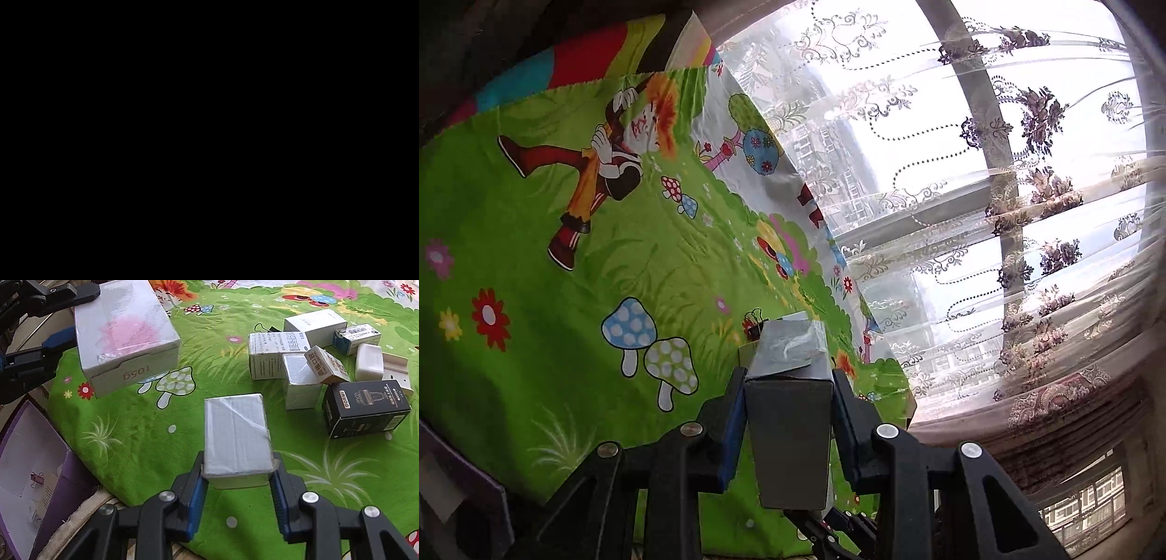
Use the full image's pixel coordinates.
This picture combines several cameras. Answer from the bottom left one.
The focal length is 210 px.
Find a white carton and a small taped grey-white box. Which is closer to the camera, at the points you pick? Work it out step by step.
White carton: at (269, 356), depth ~ 21.5 cm
Small taped grey-white box: at (235, 436), depth ~ 10.4 cm
Comparison: 10.4 < 21.5
Closer: small taped grey-white box
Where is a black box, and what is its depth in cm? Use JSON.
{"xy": [366, 408], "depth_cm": 15.8}
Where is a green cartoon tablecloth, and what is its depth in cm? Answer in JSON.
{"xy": [355, 480], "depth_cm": 16.0}
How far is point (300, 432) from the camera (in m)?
0.197
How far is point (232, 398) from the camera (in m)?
0.116
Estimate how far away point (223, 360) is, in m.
0.272
